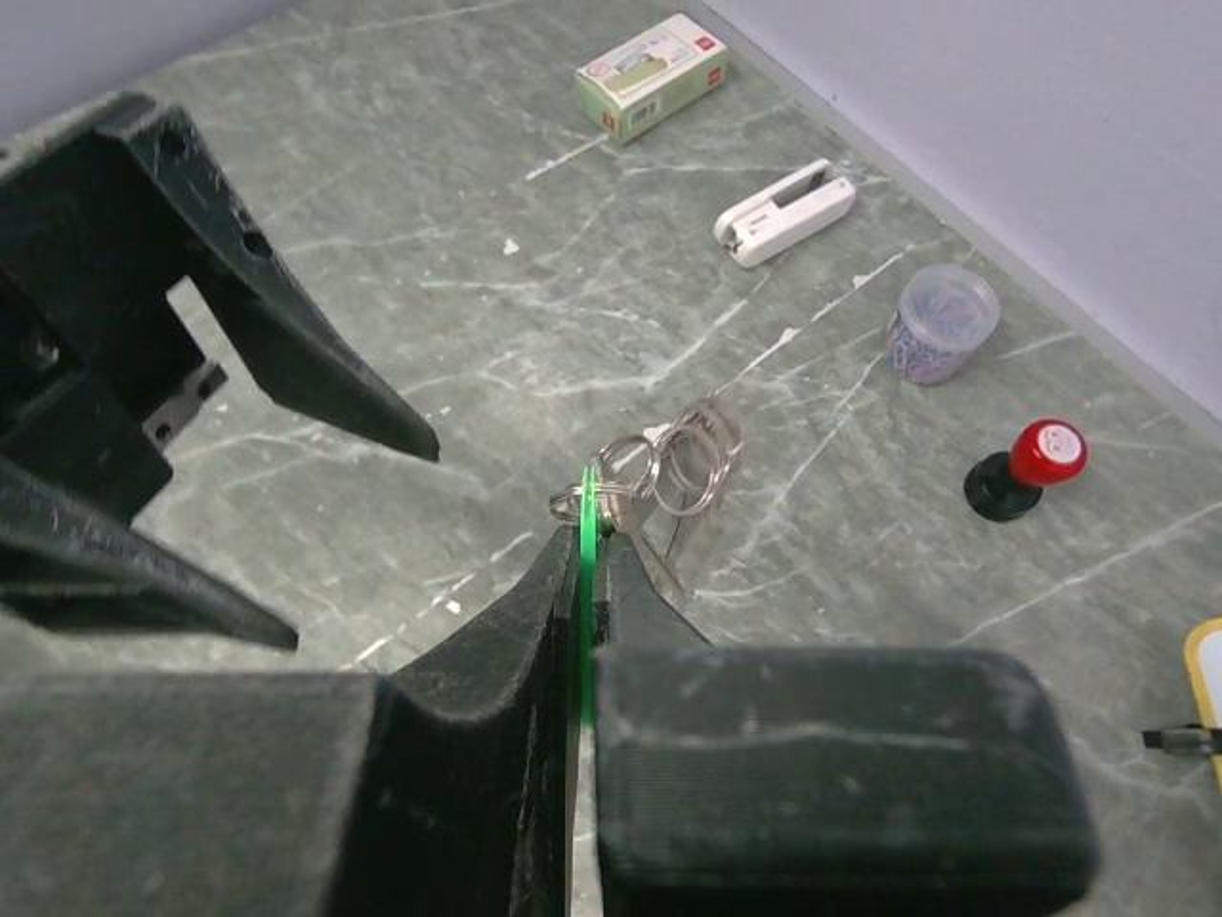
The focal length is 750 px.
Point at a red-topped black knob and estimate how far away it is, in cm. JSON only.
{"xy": [1051, 453], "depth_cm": 40.5}
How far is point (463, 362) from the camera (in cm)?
50.3
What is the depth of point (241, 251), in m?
0.217
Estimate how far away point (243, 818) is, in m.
0.030
